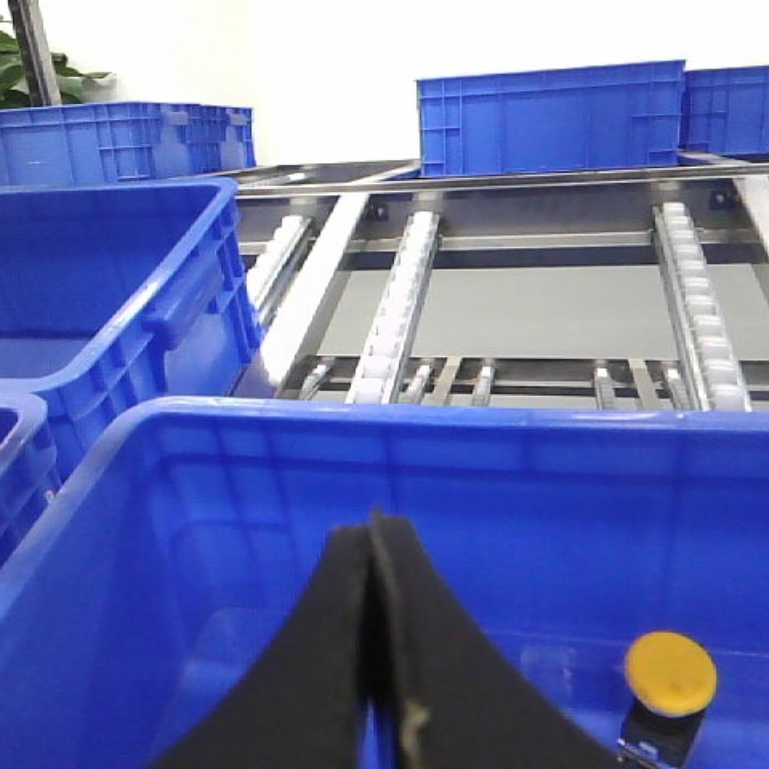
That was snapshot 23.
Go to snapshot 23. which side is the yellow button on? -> Right
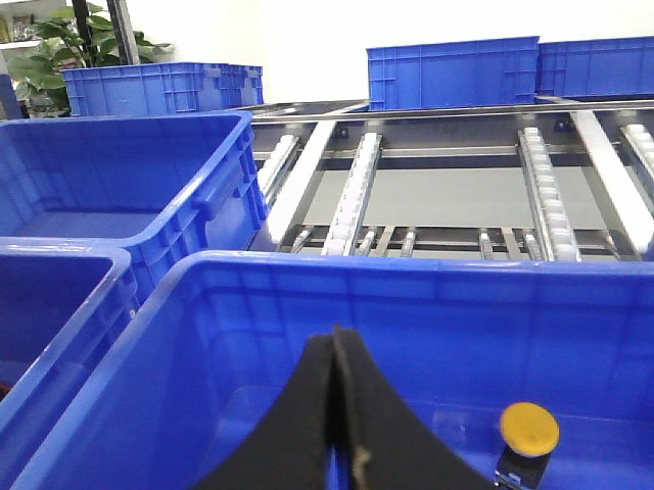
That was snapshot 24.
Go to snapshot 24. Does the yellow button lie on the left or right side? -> Right
